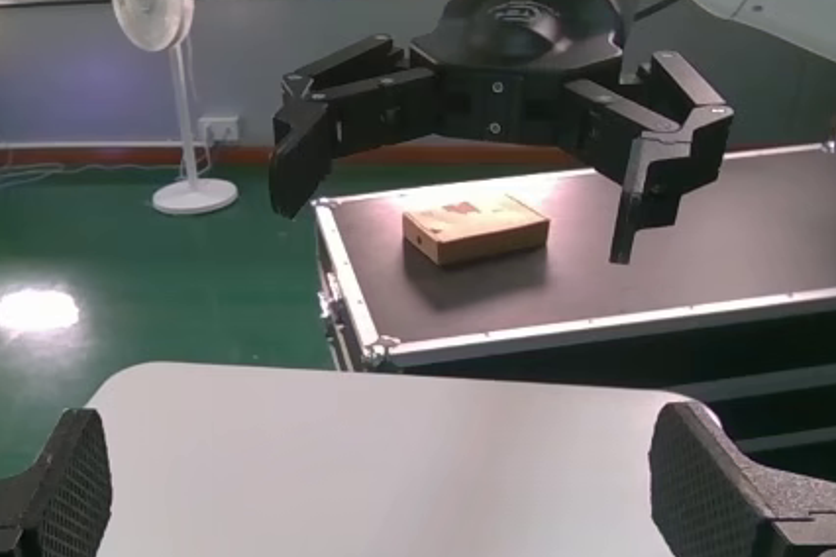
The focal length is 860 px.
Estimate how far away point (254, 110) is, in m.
3.646
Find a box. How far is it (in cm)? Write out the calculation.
Position in the image: (458, 232)
Endpoints: (408, 241), (545, 219)
Apparent span = sqrt((545 - 408)**2 + (241 - 219)**2) = 139 px
Real span ~ 28.0 cm
Distance = focal length * real span / apparent span = 860 * 28.0 / 139 = 173.2 cm
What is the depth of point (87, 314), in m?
2.639
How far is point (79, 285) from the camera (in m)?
2.809
